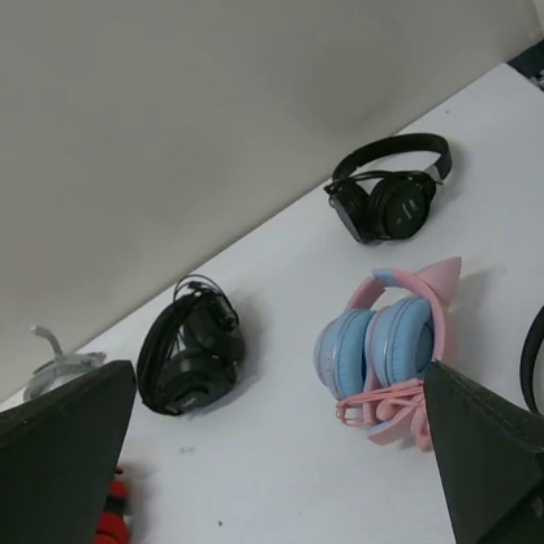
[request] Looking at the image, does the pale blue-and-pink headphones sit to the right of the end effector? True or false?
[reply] True.
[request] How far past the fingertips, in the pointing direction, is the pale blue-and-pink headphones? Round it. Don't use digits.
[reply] Seventeen centimetres.
